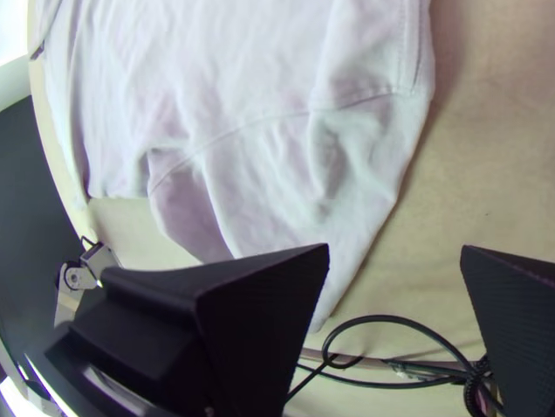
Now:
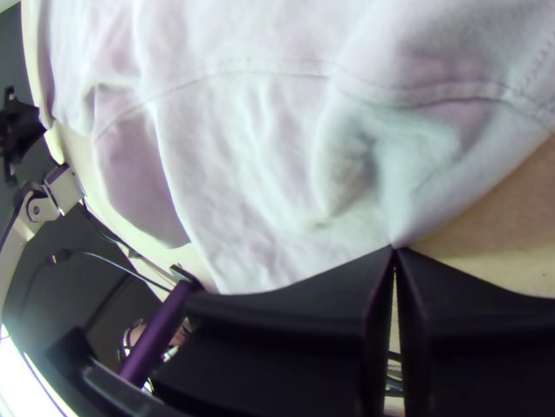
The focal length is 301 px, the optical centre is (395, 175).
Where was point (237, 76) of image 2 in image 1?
[258, 123]
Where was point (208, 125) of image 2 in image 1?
[241, 161]
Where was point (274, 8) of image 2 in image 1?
[273, 79]
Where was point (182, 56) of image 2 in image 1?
[218, 118]
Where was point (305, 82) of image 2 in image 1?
[299, 118]
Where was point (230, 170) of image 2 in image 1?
[259, 190]
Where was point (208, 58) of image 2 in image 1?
[237, 116]
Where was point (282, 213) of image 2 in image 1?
[297, 211]
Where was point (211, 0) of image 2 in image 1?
[234, 80]
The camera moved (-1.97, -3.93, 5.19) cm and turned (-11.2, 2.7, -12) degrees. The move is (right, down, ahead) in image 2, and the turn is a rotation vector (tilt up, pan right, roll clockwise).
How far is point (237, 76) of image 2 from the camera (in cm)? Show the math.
Same point in image 1: (258, 123)
Lens distortion: too large to triangulate
Estimated depth ~ 8.4 cm
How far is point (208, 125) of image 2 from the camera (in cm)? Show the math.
Same point in image 1: (241, 161)
Lens distortion: too large to triangulate
Estimated depth ~ 9.9 cm
